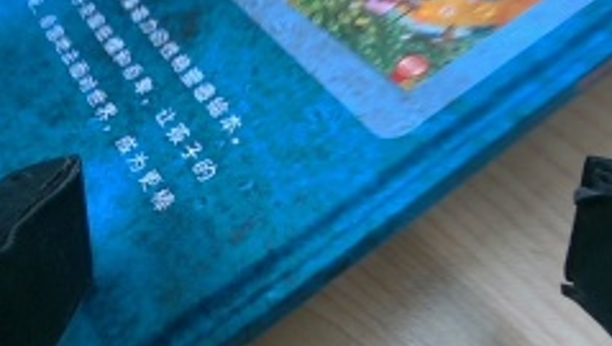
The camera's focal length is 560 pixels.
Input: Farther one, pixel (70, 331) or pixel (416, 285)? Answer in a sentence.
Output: Of the pair pixel (70, 331) and pixel (416, 285), the one farther out is pixel (416, 285).
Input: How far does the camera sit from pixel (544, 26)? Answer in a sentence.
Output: The z-distance from the camera to pixel (544, 26) is 12.8 centimetres.
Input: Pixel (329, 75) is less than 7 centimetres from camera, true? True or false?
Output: false
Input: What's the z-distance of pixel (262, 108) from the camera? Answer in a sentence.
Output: From the lens, pixel (262, 108) is about 11.7 centimetres away.
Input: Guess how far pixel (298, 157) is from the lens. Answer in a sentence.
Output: From where the picture was taken, pixel (298, 157) is about 10.7 centimetres away.
